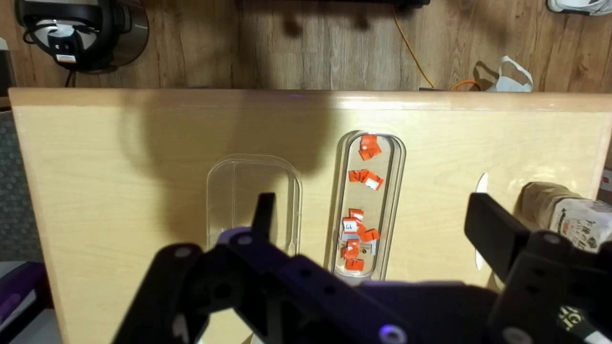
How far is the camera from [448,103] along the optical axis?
51.2 cm

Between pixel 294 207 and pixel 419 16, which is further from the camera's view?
pixel 419 16

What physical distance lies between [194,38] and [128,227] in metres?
0.853

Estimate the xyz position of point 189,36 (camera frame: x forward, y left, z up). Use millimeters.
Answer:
(1214, 412, 473)

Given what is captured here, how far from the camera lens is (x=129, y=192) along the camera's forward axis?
1.833ft

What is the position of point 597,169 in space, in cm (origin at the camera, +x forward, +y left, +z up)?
(53.2, -43.8, 0.4)

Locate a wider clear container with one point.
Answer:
(297, 206)

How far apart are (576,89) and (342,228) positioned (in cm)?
119.9

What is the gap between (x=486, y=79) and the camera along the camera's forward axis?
49.20 inches

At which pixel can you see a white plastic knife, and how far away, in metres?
(481, 183), 0.542 metres

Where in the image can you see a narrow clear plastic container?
(394, 206)

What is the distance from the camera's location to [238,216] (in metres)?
0.565

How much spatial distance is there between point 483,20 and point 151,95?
114.4cm

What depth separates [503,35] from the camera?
1.207m

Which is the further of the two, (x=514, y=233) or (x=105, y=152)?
(x=105, y=152)

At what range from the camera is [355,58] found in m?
1.232

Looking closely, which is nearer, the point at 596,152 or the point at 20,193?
the point at 596,152

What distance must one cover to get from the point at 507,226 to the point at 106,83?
1417mm

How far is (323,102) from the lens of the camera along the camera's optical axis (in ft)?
1.688

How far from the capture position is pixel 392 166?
0.536 m
